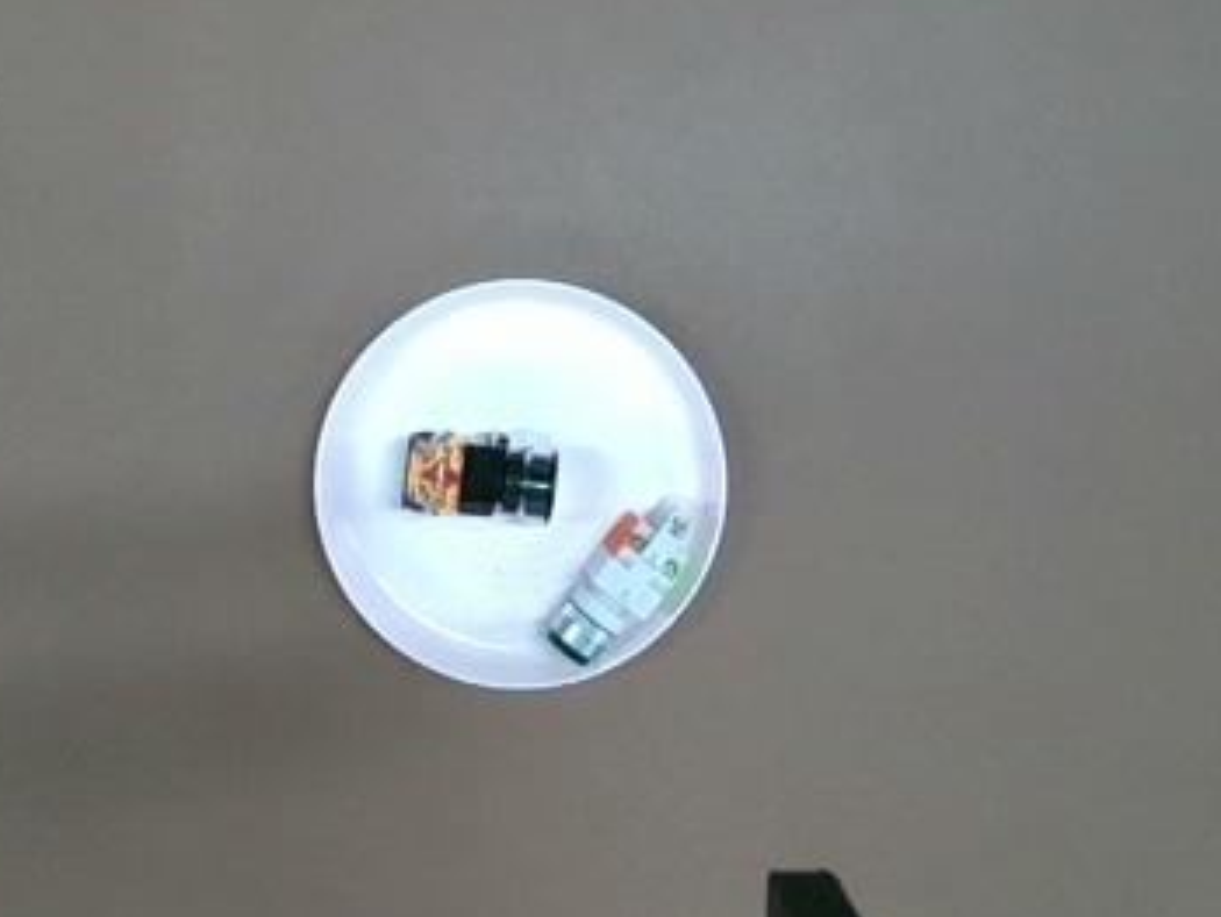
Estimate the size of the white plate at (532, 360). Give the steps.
Actual size ≈ 18.6 cm
Opposite edges: (375, 629), (666, 338)
Size in pixels = √((666 - 375)² + (629 - 338)²) = 412 px
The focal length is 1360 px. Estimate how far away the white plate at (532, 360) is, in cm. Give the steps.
Depth = focal length × actual size / size in pixels = 1360 × 18.6 / 412 = 61.4 cm
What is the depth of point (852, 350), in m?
0.618
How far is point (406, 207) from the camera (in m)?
0.615
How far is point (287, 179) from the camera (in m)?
0.614
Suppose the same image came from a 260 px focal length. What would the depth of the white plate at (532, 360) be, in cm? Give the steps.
Depth = focal length × actual size / size in pixels = 260 × 18.6 / 412 = 11.7 cm
